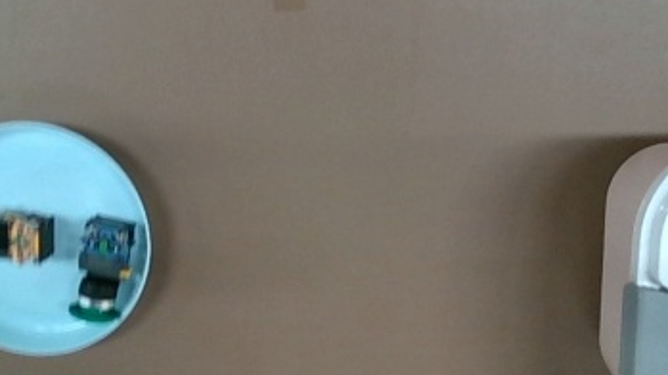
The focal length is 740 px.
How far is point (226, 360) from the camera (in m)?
0.60
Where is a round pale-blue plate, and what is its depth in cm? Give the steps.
Position in the image: (35, 167)
Opposite edges: (32, 123), (32, 354)
Apparent span = 354 - 123 = 231 px
True span: about 18.6 cm
Depth = focal length * true span / apparent span = 740 * 18.6 / 231 = 59.6 cm
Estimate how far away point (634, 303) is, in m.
0.43
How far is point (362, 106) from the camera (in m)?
0.56
